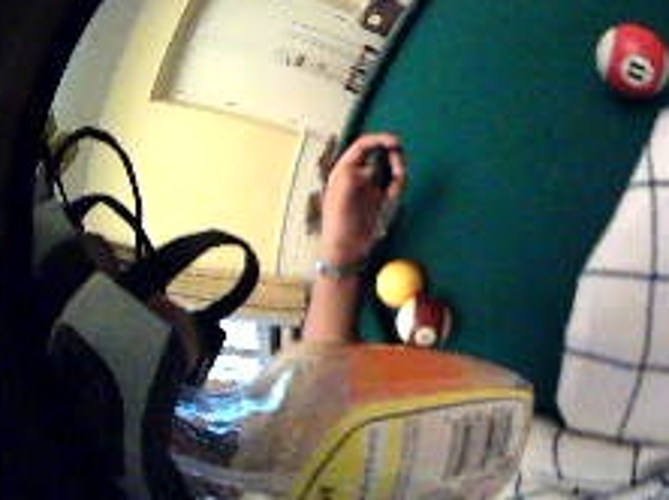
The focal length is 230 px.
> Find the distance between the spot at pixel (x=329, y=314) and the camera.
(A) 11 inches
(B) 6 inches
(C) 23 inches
A
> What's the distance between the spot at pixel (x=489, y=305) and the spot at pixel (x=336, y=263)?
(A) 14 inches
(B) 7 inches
B
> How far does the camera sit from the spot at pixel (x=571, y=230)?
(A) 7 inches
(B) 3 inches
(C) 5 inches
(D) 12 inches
C
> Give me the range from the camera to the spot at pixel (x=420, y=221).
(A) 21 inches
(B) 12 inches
B
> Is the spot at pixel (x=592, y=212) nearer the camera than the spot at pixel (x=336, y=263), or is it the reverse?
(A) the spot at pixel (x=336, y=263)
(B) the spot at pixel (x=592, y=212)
B
